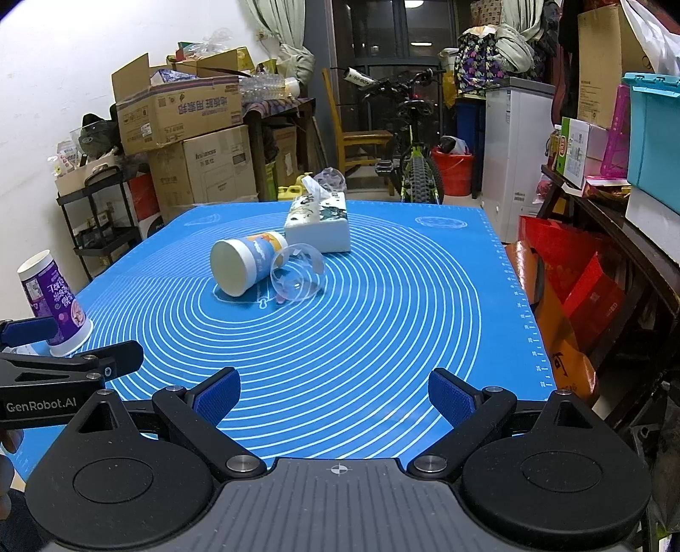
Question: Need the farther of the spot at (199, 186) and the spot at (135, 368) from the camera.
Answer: the spot at (199, 186)

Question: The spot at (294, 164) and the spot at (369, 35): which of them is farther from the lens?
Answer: the spot at (369, 35)

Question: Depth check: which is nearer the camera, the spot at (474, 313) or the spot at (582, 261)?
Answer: the spot at (474, 313)

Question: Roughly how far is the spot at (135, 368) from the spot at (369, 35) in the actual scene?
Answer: approx. 3.453 m

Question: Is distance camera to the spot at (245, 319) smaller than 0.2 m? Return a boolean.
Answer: false

